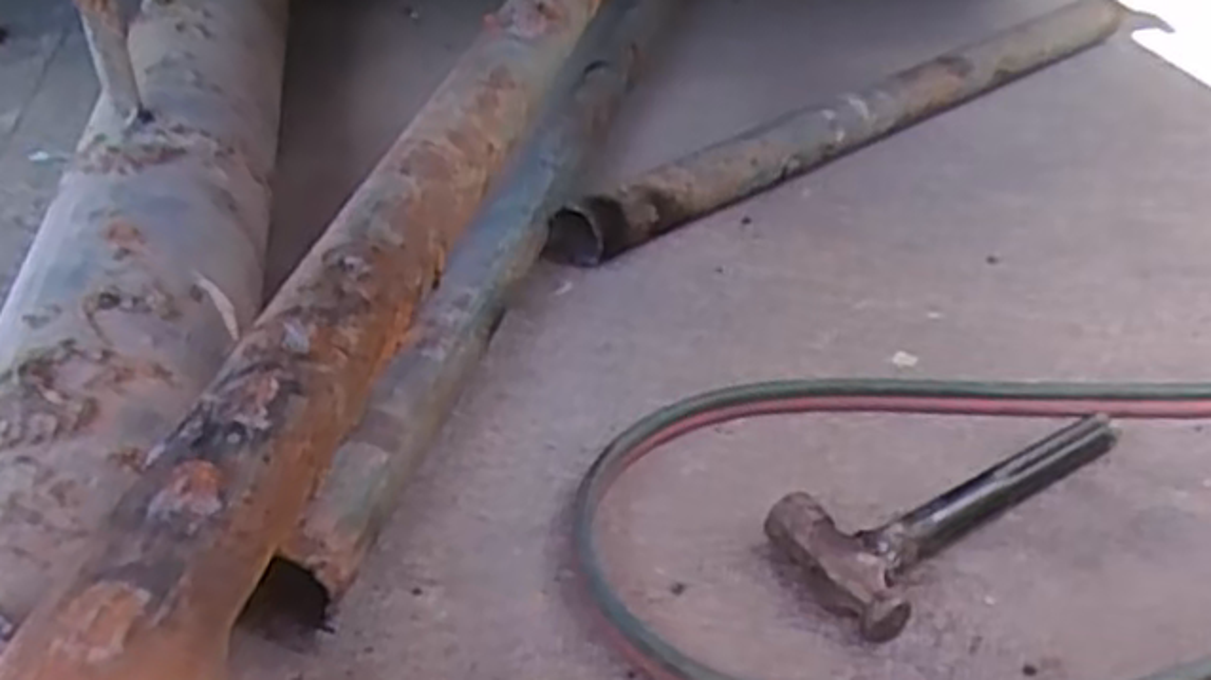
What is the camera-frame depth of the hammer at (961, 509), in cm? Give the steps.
Edges: (861, 634), (1110, 418)
Actual span across the line of sight ≈ 22.2 cm
Span in the image = √((1110 - 861)² + (634 - 418)²) = 330 px
Focal length ≈ 1180 px
Depth = focal length × actual span / span in the image = 1180 × 22.2 / 330 = 79.4 cm
